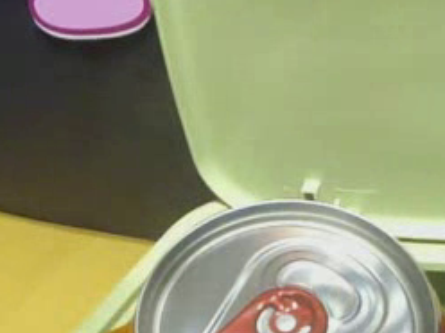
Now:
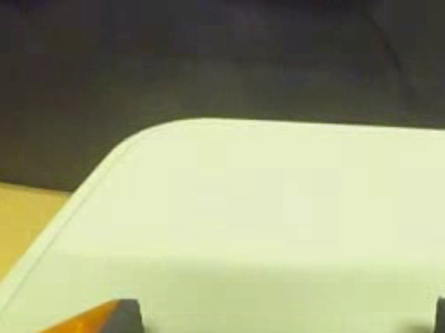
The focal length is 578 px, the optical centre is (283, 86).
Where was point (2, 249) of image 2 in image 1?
[79, 295]
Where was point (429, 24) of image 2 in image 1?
out of view
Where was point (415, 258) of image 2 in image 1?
out of view
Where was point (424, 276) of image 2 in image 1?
out of view
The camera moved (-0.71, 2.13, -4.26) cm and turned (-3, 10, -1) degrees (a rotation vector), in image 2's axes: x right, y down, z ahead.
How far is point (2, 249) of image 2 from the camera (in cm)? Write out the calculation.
Match in image 1: (79, 295)
Lens distortion: too large to triangulate
Estimated depth ≈ 59.1 cm
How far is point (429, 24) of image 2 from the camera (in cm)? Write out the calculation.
Match in image 1: out of view, so can't triangulate
Estimated depth ≈ 45.0 cm
